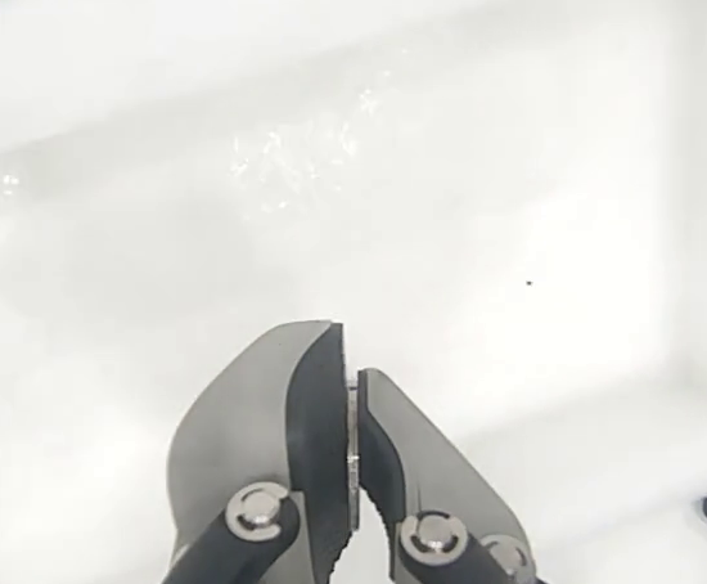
Input: Of the spot at pixel column 486, row 277 and the spot at pixel column 28, row 284, which lies nearer to the camera? Reply in plain English.
Output: The spot at pixel column 28, row 284, by the look of it.
Input: Of the small silver key at column 356, row 434 and the spot at pixel column 608, row 404, which lies nearer to the camera? Reply in plain English.
Output: The small silver key at column 356, row 434, by the look of it.
Input: Of the spot at pixel column 275, row 438 and the spot at pixel column 494, row 247, which lies nearer to the camera? Reply in plain English.
Output: The spot at pixel column 275, row 438, by the look of it.
Input: Of the spot at pixel column 499, row 383 and the spot at pixel column 332, row 144, which lies nearer to the camera? Reply in plain English.
Output: The spot at pixel column 332, row 144, by the look of it.
